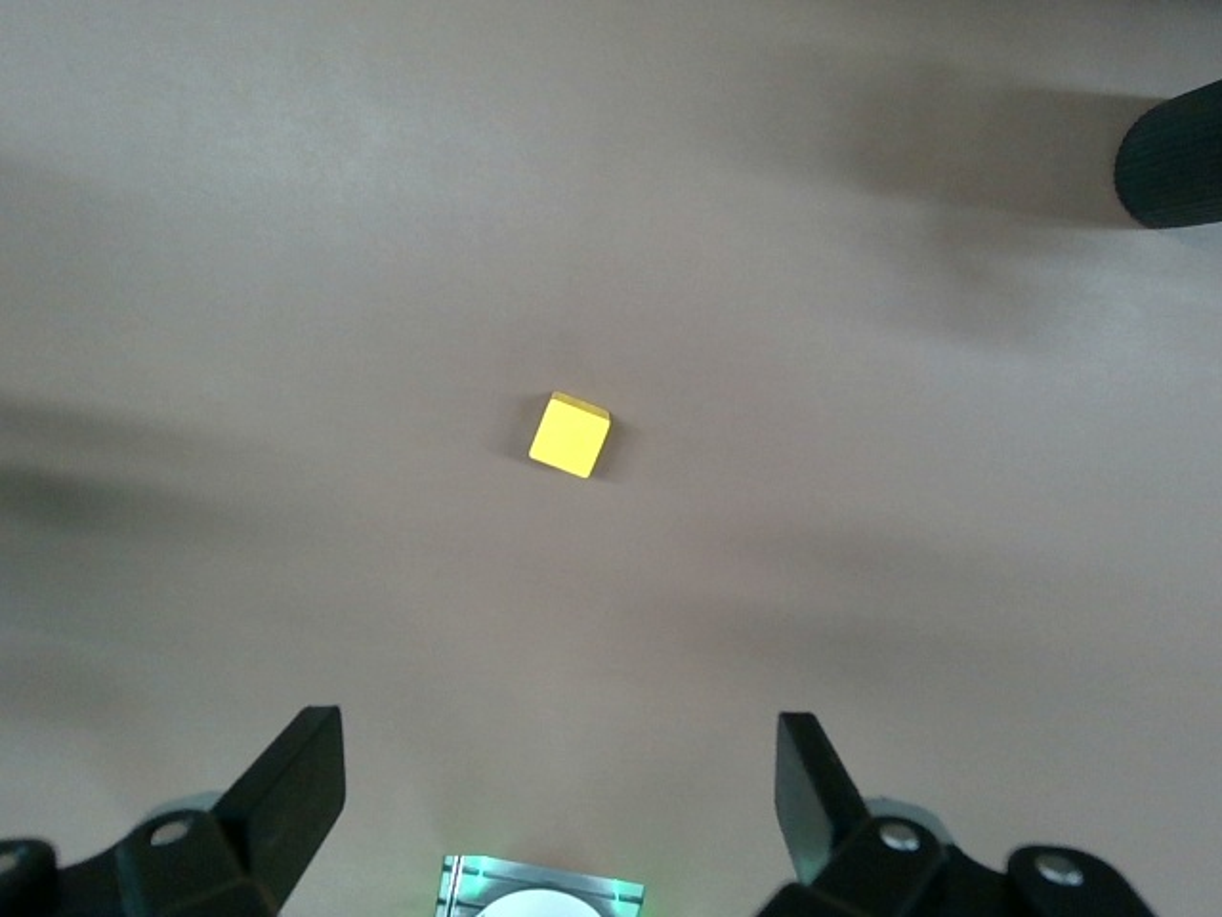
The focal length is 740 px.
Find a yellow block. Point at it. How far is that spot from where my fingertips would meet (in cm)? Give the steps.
Where the fingertips would meet: at (567, 730), depth ≈ 16.4 cm
Yellow block: at (569, 438), depth ≈ 57.0 cm
Ahead = object depth − fingertip depth = 57.0 − 16.4 = 40.6 cm
Right of the fingertips ≈ -2.4 cm
Down from the fingertips ≈ -7.7 cm
Total distance = √(ahead² + right² + down²) = √(40.6² + (-2.4)² + (-7.7)²) = 41.4 cm
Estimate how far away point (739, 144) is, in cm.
57.1
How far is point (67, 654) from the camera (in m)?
0.663
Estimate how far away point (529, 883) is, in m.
0.714
